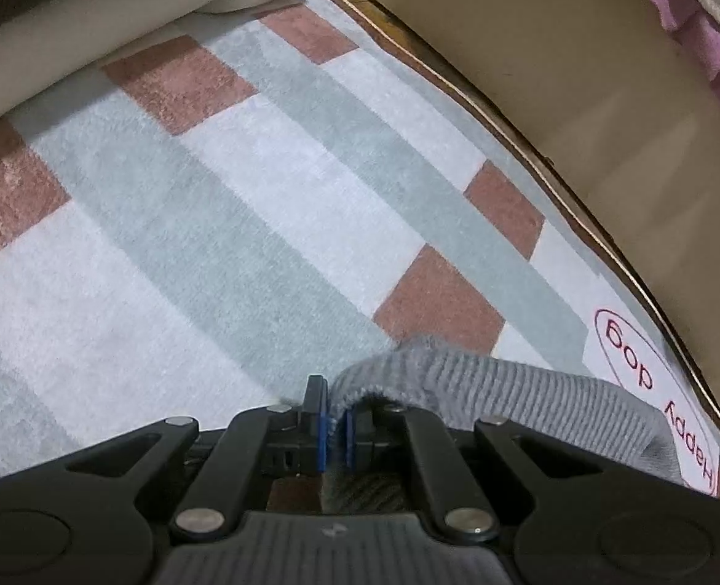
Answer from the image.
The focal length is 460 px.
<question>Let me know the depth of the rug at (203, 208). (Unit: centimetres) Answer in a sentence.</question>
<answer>That's 20.1 cm.</answer>
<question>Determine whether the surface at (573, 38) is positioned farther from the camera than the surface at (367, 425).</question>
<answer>Yes</answer>
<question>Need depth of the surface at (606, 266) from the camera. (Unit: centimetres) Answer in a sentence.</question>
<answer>It's about 37.9 cm away.</answer>
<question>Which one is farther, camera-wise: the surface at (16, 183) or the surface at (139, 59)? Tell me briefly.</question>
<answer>Probably the surface at (139, 59).</answer>
